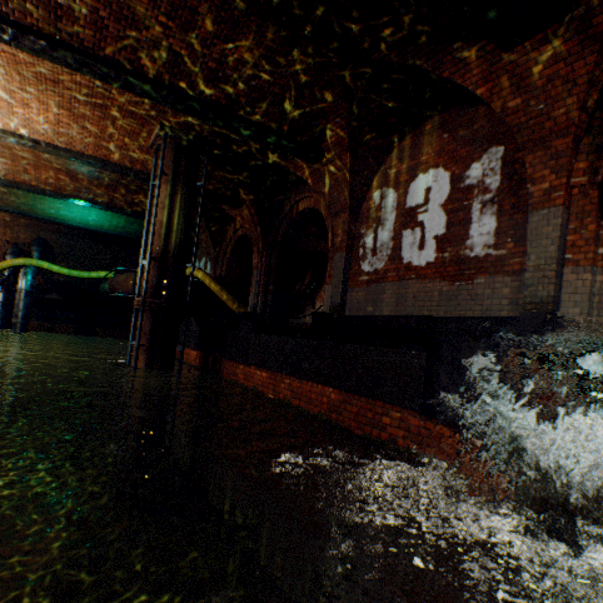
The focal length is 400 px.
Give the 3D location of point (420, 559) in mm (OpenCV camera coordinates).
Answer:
(1324, 2861, 4230)

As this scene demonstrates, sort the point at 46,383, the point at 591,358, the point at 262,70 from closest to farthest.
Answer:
the point at 591,358, the point at 262,70, the point at 46,383

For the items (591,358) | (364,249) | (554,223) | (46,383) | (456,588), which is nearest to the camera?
(456,588)

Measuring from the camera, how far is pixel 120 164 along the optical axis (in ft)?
39.4

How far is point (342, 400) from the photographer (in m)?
5.85

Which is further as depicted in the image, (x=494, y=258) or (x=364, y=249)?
(x=364, y=249)

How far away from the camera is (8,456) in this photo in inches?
550

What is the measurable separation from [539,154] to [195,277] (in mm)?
13324

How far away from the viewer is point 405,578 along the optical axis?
4.36m

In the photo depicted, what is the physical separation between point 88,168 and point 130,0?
335 inches

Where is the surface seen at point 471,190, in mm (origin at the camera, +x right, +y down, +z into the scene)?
(3039, -1954, 7238)

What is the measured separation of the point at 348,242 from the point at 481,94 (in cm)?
430

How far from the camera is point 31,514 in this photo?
1012cm

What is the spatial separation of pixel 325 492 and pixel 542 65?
6720mm

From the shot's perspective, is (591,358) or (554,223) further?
(554,223)

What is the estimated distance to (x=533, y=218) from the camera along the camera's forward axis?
593cm

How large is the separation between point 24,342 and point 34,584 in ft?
46.2

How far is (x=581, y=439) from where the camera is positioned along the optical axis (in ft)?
10.0

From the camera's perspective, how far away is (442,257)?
24.8 feet

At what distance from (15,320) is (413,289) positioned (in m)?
18.7

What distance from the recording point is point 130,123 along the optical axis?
10.2 meters

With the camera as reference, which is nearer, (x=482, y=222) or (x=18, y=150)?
(x=482, y=222)

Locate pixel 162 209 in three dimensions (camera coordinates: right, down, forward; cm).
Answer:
(-348, -227, 1025)
